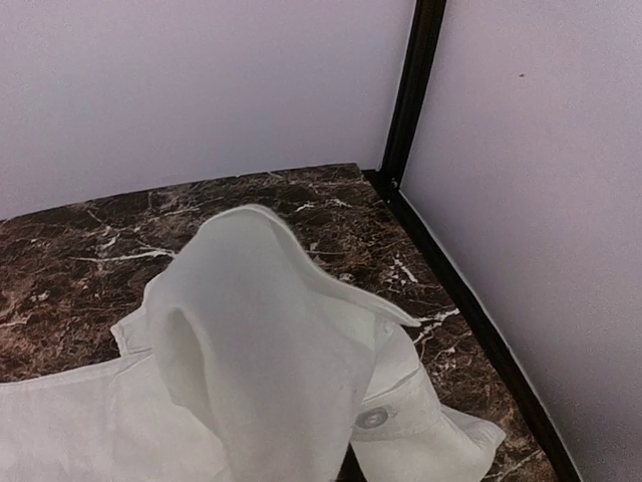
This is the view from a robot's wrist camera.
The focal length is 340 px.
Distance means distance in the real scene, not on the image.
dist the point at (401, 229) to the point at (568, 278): 8.6 inches
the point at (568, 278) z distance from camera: 10.3 inches
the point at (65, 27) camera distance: 10.5 inches
